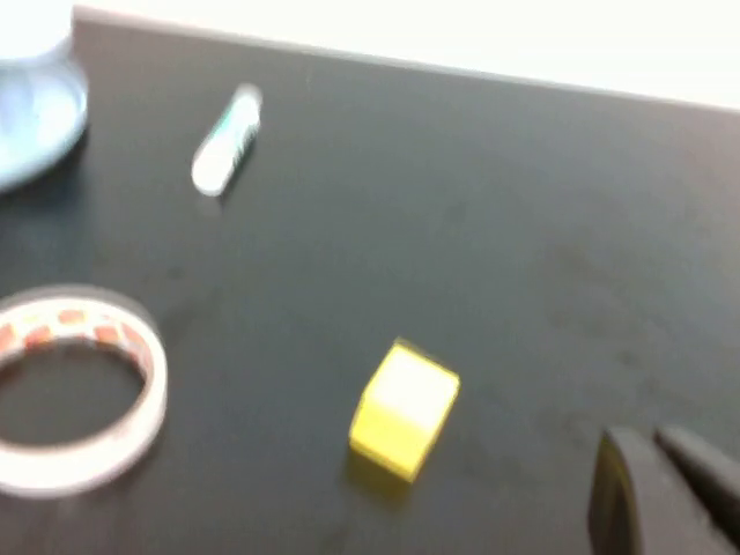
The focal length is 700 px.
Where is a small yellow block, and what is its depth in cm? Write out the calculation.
Pixel: (409, 396)
Edges: (374, 461), (430, 360)
Apparent size = √((430 − 374)² + (461 − 360)²) = 115 px
Actual size ≈ 5.9 cm
Distance from the camera = focal length × actual size / apparent size = 700 × 5.9 / 115 = 35.9 cm
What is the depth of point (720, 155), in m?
0.661
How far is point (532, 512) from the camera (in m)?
0.352
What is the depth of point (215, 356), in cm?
38.0
